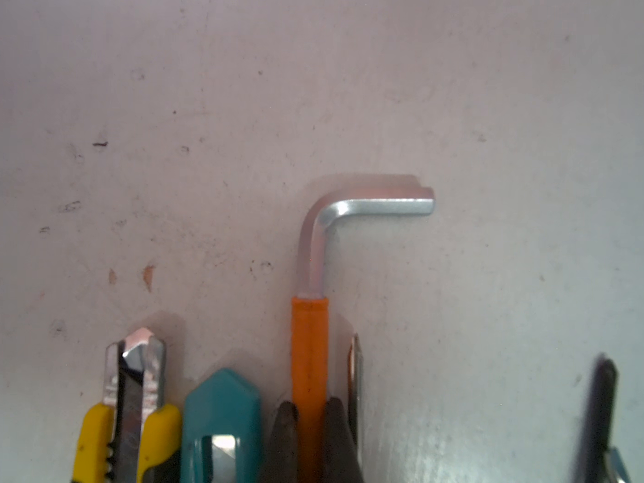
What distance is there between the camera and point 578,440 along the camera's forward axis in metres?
0.102

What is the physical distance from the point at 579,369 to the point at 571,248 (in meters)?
0.036

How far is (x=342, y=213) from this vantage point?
9.9 cm

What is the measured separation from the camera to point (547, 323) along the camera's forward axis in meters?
0.103

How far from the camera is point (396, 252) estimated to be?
0.102 meters

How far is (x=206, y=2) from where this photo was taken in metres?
0.103

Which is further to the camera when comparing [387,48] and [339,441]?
[387,48]

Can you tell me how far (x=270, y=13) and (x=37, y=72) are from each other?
0.083 metres

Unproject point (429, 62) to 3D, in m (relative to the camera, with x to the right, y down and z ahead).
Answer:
(0.034, -0.054, 0.105)

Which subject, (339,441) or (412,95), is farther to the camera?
(412,95)

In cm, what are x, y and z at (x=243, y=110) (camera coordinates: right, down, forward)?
(-2.6, -4.1, 10.2)

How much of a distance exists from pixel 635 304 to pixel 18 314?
0.201m

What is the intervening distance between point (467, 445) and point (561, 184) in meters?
0.083

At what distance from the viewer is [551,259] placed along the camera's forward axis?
0.339 feet

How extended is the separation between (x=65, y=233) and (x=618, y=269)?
180 millimetres

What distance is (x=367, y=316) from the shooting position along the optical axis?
0.331 ft

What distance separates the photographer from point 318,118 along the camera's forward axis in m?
0.103

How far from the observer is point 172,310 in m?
0.099

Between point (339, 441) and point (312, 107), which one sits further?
point (312, 107)

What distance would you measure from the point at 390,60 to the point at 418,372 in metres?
0.095

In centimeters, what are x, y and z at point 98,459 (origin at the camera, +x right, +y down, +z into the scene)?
(-6.7, 6.1, 8.6)
